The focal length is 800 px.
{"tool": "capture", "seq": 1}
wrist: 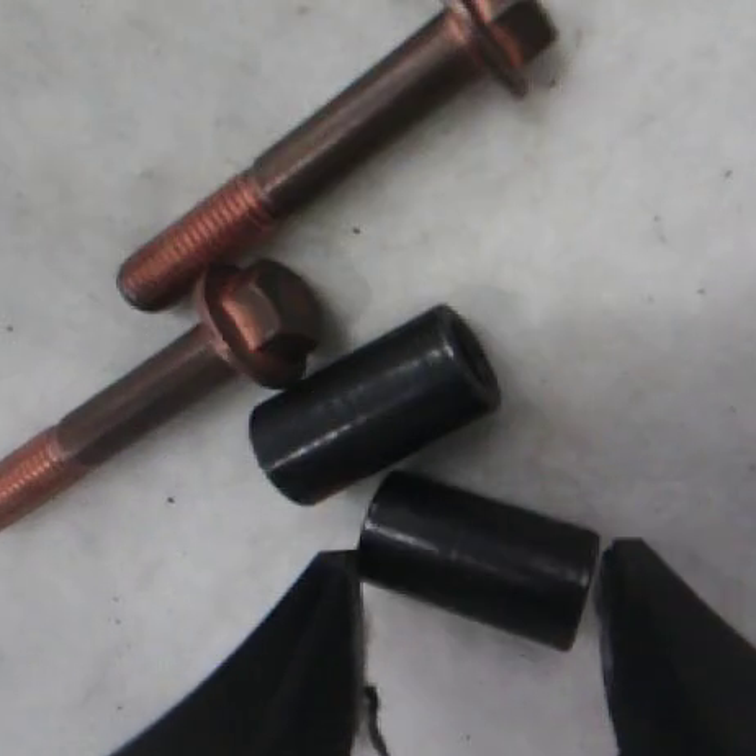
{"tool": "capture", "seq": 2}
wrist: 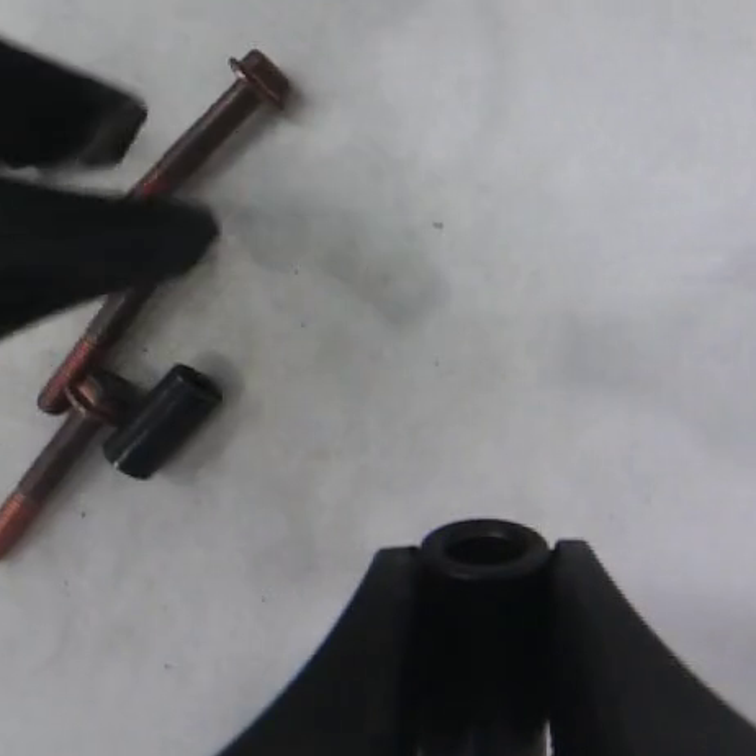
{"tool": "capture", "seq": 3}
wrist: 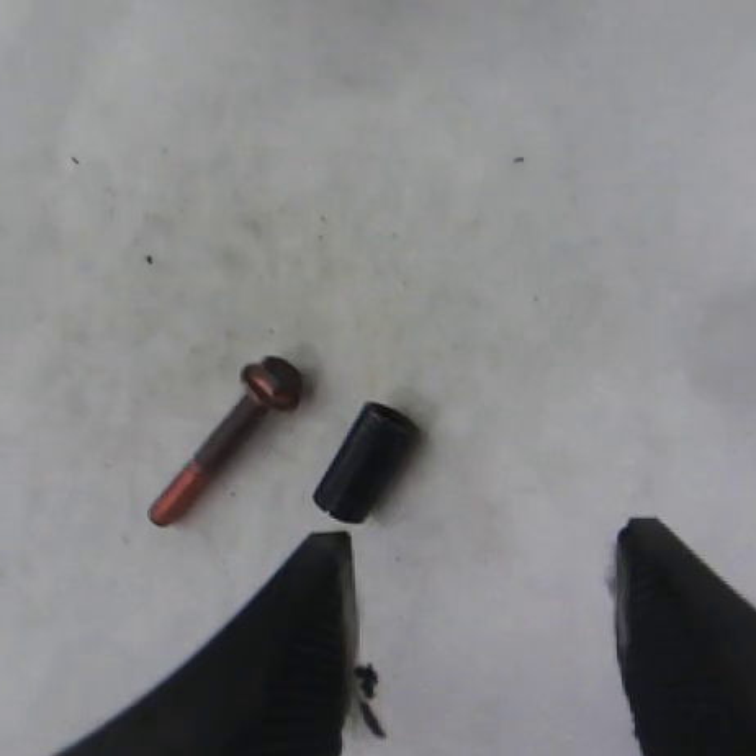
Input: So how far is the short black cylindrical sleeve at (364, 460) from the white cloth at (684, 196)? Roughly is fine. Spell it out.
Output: eleven centimetres
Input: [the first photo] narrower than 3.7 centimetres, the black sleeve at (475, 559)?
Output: yep
